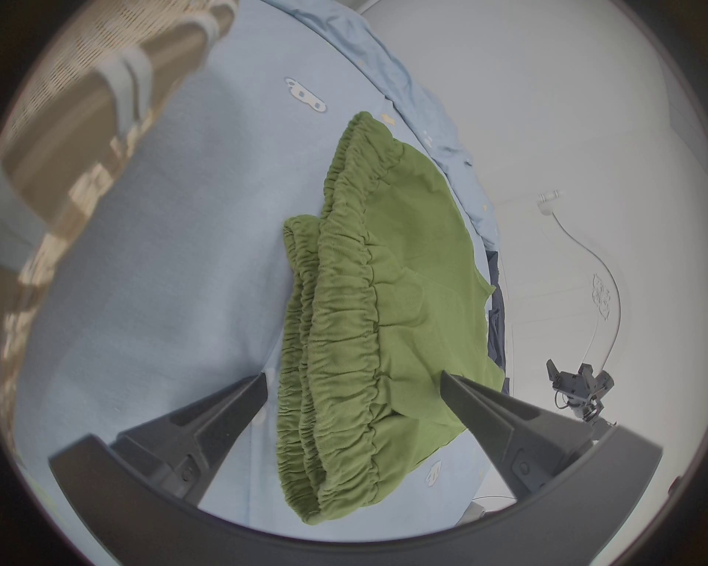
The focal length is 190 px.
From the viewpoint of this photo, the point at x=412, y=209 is 13.3 centimetres away.
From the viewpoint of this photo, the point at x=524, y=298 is 80.5 centimetres away.
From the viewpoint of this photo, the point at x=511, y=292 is 87.0 centimetres away.
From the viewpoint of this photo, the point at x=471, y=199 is 53.4 centimetres away.
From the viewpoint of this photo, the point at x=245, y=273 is 8.1 centimetres away.
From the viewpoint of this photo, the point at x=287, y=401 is 7.7 centimetres away.
